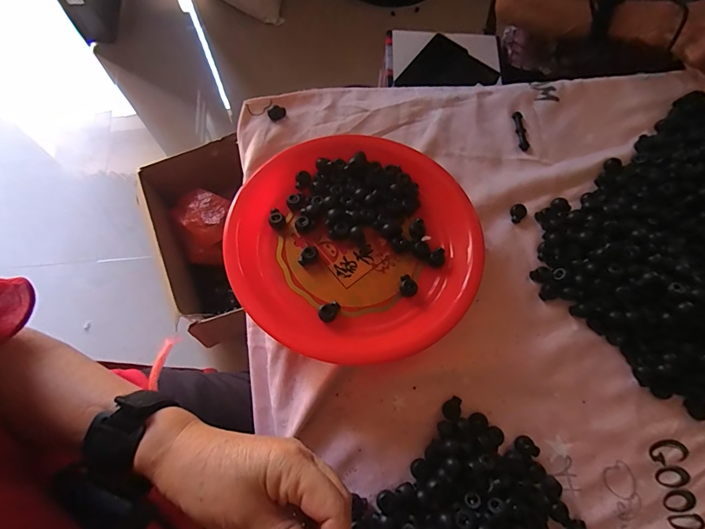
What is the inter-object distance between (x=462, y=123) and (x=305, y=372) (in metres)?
0.36

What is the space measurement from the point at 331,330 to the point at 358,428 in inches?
4.04

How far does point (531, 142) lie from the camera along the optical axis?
18.98 inches

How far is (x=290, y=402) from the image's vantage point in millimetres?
372

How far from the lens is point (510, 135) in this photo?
1.592 ft

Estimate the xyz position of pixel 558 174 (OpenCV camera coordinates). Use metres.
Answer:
(0.254, -0.110, 0.468)

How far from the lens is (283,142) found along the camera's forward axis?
45.9 centimetres

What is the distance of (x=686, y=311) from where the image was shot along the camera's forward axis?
0.38m

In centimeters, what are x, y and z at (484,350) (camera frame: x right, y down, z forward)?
(14.0, 9.1, 40.3)

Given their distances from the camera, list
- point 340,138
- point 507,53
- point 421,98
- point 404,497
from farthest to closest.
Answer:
point 507,53 → point 421,98 → point 340,138 → point 404,497

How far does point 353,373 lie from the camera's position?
15.24 inches

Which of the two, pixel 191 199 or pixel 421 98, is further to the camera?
pixel 191 199

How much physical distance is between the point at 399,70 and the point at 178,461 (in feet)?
2.23

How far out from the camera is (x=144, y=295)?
92.4cm

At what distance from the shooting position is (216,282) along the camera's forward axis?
33.97 inches

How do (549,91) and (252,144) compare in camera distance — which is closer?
(252,144)

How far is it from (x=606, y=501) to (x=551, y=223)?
0.28 meters

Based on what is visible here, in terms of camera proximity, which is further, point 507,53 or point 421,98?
point 507,53

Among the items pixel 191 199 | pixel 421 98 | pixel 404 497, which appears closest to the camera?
pixel 404 497

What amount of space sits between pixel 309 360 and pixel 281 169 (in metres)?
0.21

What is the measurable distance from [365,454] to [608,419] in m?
0.25

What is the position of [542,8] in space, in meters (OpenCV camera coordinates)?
(0.294, -0.397, 0.590)

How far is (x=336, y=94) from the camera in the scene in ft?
1.60
